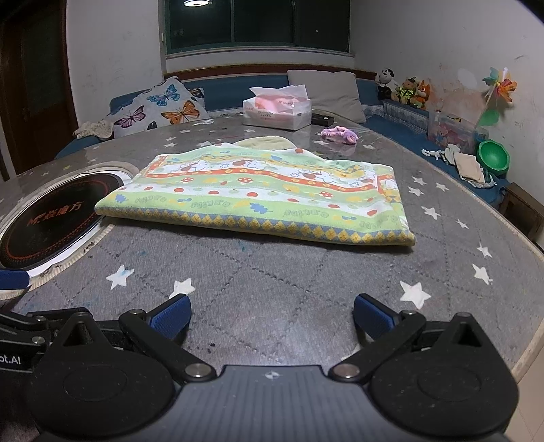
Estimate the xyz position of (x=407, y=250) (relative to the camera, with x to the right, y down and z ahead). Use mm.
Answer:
(115, 13, 192)

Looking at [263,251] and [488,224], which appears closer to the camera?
[263,251]

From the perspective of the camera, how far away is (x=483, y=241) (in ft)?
0.651

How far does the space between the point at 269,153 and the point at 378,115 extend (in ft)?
6.945

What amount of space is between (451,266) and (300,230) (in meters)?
0.136

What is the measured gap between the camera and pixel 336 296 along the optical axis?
159mm

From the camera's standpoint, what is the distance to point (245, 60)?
1973mm

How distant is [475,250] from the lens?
0.620 ft

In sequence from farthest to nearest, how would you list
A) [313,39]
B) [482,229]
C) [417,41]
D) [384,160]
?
[313,39]
[417,41]
[384,160]
[482,229]

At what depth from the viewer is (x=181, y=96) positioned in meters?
1.369

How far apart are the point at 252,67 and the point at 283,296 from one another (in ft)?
7.379

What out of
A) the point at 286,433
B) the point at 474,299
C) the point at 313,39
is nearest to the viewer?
the point at 286,433

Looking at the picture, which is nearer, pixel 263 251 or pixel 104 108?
pixel 263 251

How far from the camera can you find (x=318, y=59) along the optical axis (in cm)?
218.0

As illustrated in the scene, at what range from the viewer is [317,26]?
2066 millimetres

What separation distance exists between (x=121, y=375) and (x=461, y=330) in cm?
10.7

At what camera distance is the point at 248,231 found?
20.2 cm

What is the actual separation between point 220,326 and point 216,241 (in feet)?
0.258

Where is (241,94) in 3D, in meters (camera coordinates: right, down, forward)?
(-0.227, -1.039, 1.655)

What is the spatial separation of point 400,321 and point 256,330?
0.084m

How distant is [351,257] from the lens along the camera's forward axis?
187mm

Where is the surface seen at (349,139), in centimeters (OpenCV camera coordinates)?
(13.0, -16.1, 38.9)

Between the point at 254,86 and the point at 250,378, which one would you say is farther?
the point at 254,86
